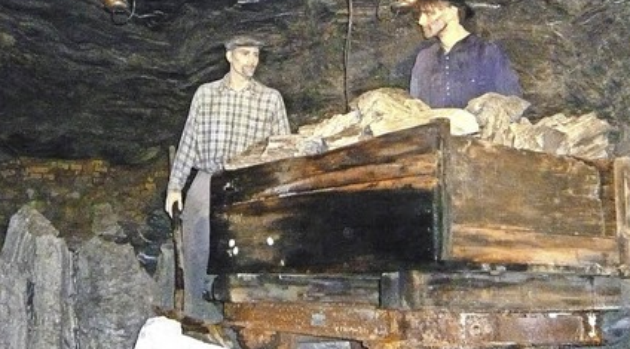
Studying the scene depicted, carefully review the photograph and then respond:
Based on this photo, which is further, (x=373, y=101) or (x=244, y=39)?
(x=244, y=39)

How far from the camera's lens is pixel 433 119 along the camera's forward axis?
367cm

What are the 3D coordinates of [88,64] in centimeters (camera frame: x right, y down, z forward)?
(-234, -114, 775)

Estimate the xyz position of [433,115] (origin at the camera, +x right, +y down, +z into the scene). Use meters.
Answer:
(0.60, -0.30, 3.94)

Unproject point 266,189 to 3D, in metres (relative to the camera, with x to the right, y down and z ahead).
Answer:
(-0.28, 0.09, 4.42)

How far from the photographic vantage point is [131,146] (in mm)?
8209

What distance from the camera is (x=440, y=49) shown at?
5267 millimetres

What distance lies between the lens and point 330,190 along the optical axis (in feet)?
13.2

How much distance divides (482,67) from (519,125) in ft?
2.94

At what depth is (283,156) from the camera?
4.51 metres

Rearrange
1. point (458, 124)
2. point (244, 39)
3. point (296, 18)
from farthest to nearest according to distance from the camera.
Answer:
point (296, 18), point (244, 39), point (458, 124)

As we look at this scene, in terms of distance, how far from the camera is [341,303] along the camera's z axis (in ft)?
13.7

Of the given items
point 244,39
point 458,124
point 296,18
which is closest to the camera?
point 458,124

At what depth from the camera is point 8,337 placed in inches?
216

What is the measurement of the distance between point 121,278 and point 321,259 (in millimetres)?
2850

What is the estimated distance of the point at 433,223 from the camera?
139 inches

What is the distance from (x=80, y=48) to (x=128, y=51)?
18.7 inches

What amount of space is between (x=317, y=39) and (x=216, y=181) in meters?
2.97

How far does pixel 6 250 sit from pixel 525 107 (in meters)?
4.18

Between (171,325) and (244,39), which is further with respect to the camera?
(244,39)

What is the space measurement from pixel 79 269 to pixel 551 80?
414cm

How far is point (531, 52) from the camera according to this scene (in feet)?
21.1

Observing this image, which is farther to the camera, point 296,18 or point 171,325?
point 296,18
